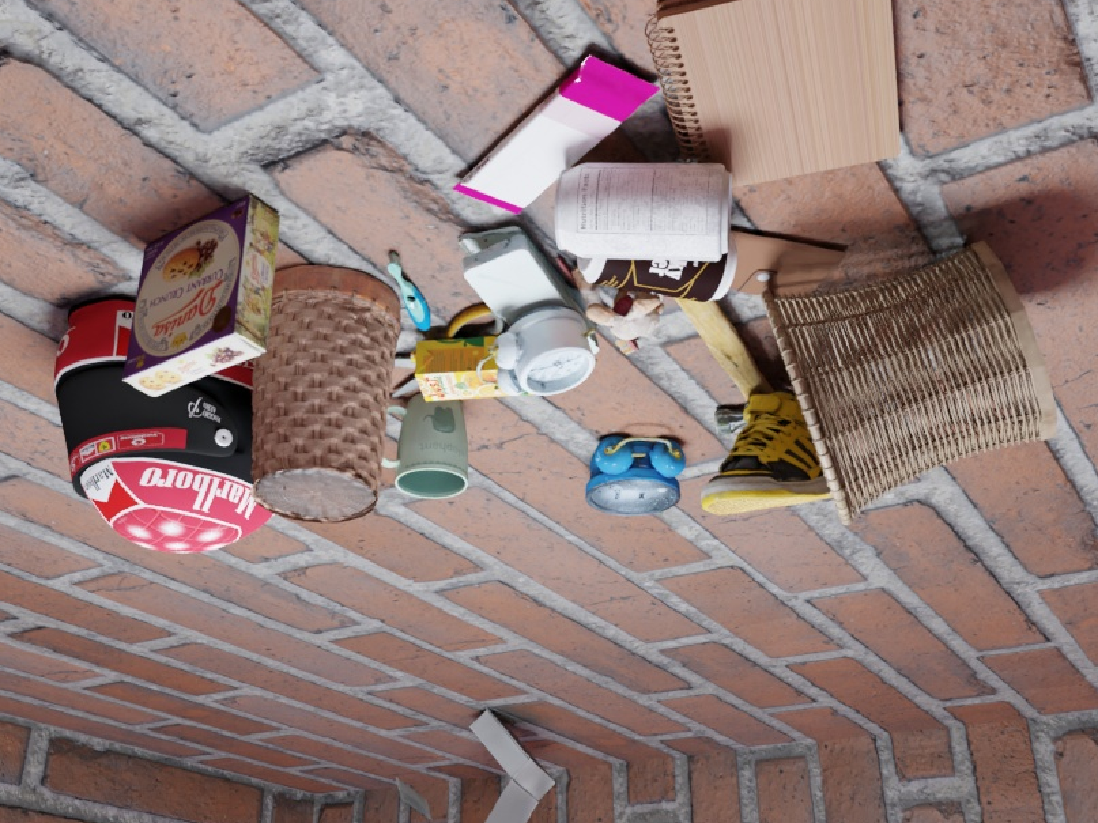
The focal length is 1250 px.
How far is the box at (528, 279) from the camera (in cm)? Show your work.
Opposite edges: (460, 234), (582, 312)
Actual size ~ 13.9 cm
Size in pixels = sqrt((582 - 460)**2 + (312 - 234)**2) = 145 px
Distance = focal length * actual size / size in pixels = 1250 * 13.9 / 145 = 119.8 cm
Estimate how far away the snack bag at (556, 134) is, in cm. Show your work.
Opposite edges: (486, 203), (625, 69)
Actual size ~ 15.7 cm
Size in pixels = sqrt((625 - 486)**2 + (203 - 69)**2) = 193 px
Distance = focal length * actual size / size in pixels = 1250 * 15.7 / 193 = 101.7 cm
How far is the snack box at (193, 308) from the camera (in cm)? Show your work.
Opposite edges: (271, 207), (126, 382)
Actual size ~ 20.3 cm
Size in pixels = sqrt((271 - 126)**2 + (382 - 207)**2) = 227 px
Distance = focal length * actual size / size in pixels = 1250 * 20.3 / 227 = 111.8 cm
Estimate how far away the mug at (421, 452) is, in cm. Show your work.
Opposite edges: (421, 394), (421, 499)
Actual size ~ 11.9 cm
Size in pixels = 499 - 394 = 105 px
Distance = focal length * actual size / size in pixels = 1250 * 11.9 / 105 = 141.7 cm
